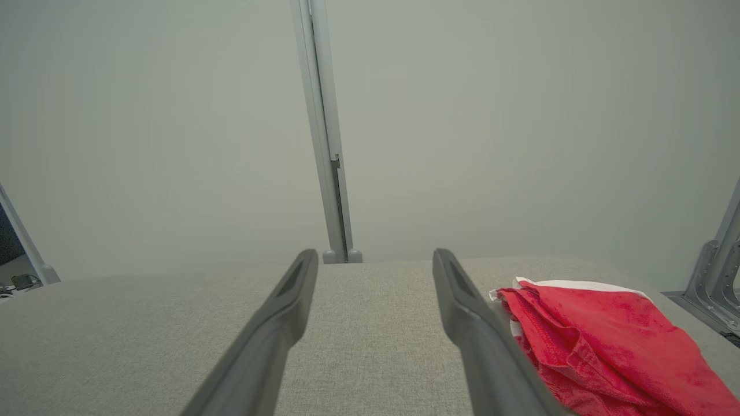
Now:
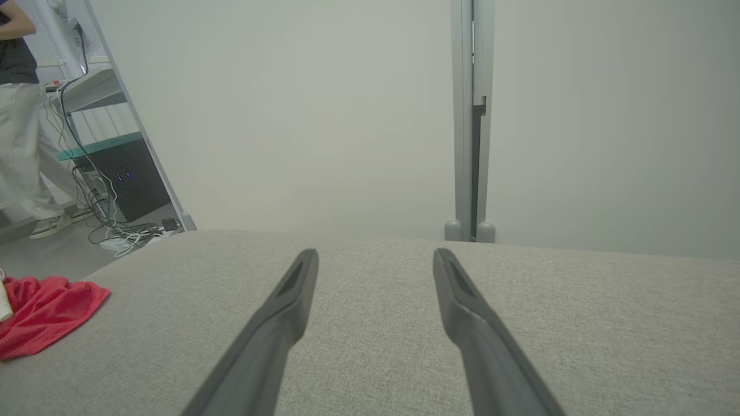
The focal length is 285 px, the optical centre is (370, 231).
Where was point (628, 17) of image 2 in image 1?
[421, 105]
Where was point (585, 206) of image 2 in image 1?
[418, 231]
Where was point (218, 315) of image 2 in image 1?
[100, 344]
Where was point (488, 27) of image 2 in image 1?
[333, 105]
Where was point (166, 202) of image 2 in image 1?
[18, 255]
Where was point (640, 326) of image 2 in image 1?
[400, 300]
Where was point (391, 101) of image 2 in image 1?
[265, 155]
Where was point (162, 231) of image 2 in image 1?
[11, 290]
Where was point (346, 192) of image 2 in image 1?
[231, 232]
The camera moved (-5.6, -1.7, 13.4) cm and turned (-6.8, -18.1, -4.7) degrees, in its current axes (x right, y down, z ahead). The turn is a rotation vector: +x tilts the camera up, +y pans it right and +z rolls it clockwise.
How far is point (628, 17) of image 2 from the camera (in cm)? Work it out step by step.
Same point in image 1: (421, 105)
Lens distortion: too large to triangulate
Estimated depth ≈ 39.4 cm
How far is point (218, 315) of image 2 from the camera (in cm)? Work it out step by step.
Same point in image 1: (100, 344)
Lens distortion: too large to triangulate
Estimated depth ≈ 27.8 cm
